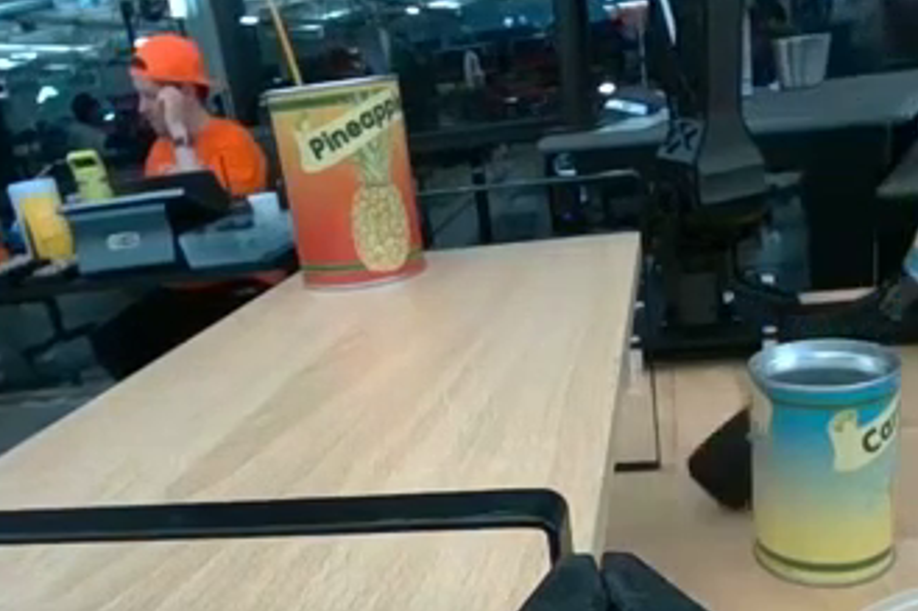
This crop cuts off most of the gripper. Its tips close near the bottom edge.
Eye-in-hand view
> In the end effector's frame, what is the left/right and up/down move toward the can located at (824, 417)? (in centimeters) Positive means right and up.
(12.7, -7.4)
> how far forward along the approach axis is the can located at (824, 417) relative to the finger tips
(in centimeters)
27.5
